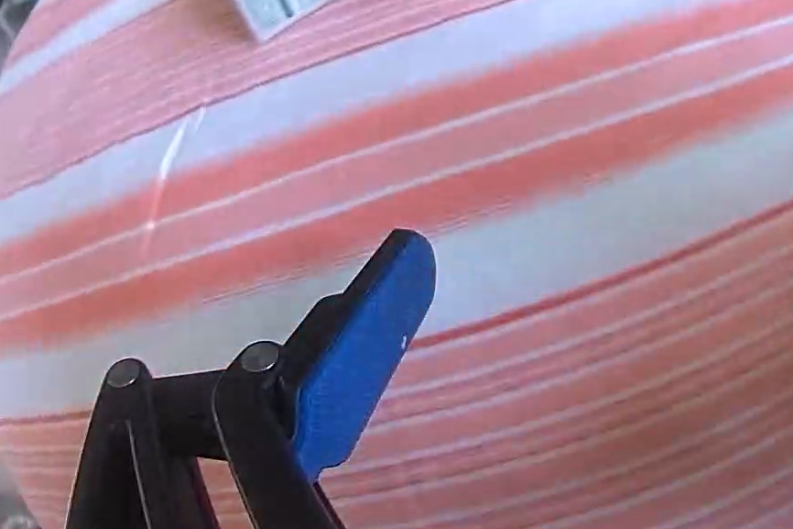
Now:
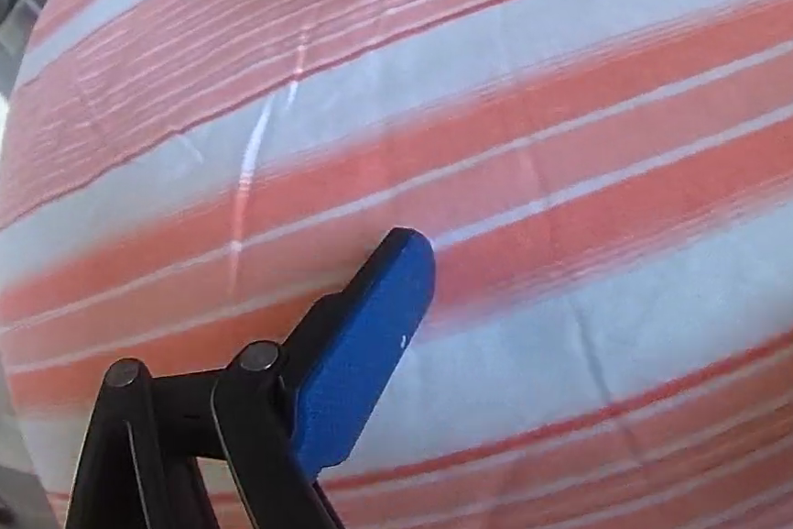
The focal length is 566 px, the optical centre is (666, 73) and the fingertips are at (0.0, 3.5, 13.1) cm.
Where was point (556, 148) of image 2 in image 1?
[373, 162]
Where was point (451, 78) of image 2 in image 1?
[314, 107]
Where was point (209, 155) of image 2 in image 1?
[139, 159]
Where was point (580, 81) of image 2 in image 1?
[394, 114]
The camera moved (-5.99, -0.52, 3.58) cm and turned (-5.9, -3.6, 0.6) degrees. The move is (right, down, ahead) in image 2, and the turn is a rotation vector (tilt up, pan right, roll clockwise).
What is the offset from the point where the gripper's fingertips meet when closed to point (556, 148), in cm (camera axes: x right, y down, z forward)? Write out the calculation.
Match in image 1: (373, 162)
Lens distortion: too large to triangulate
Depth ≈ 13.5 cm
Right of the camera = (x - centre x) * depth / focal length = (556 - 666) * 13.5 / 566 = -2.6 cm
Down from the camera = (y - centre y) * depth / focal length = (148 - 73) * 13.5 / 566 = 1.8 cm
From the fingertips = (right, down, depth) - fingertips = (-2.6, 1.8, 13.5) - (0.0, 3.5, 13.1) = (-2.6, -1.7, 0.4) cm
Would closing now pinch that exact spot? maybe
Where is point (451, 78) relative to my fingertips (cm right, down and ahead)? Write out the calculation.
Match in image 1: (314, 107)
Lens distortion: too large to triangulate
Depth ≈ 14.7 cm
Right of the camera ≈ -5.9 cm
Down from the camera ≈ 0.1 cm
From the fingertips = (right, down, depth) - fingertips = (-5.9, 0.1, 14.7) - (0.0, 3.5, 13.1) = (-5.9, -3.4, 1.6) cm
Would closing now pinch that exact spot? no
